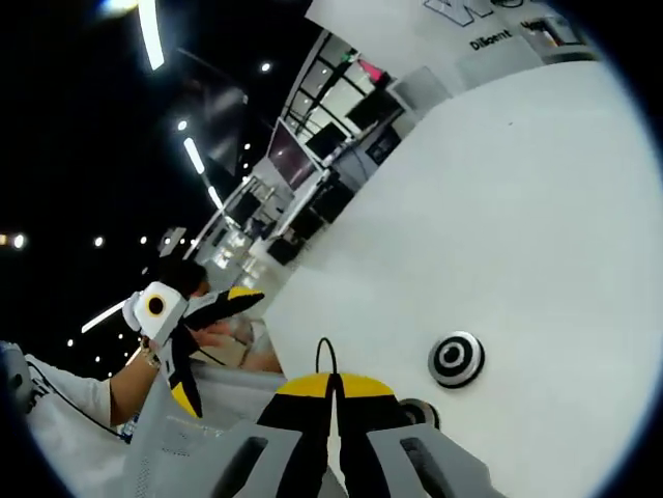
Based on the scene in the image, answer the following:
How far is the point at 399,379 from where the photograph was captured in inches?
6.73

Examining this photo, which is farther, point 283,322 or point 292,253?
point 292,253

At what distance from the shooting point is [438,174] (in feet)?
1.175

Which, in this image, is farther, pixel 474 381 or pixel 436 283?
pixel 436 283

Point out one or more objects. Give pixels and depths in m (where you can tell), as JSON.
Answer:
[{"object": "wheel", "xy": [456, 359], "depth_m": 0.126}, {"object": "ring", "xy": [326, 356]}]

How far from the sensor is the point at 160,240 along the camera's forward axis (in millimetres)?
3219

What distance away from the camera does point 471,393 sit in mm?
114

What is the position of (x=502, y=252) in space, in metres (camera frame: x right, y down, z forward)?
(0.163, -0.010, 0.166)

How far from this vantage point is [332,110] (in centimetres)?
321.7

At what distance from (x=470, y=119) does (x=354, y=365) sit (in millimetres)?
621

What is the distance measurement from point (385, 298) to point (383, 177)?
433 mm

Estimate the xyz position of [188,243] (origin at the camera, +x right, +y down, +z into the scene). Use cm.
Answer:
(-334.6, -44.3, 419.8)

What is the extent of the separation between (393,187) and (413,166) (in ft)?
0.263

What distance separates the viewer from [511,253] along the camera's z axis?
0.157 meters

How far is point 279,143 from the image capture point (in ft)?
2.250

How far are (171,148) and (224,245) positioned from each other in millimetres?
2719

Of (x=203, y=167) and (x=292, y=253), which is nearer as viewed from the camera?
(x=203, y=167)

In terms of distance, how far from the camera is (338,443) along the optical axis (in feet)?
0.518
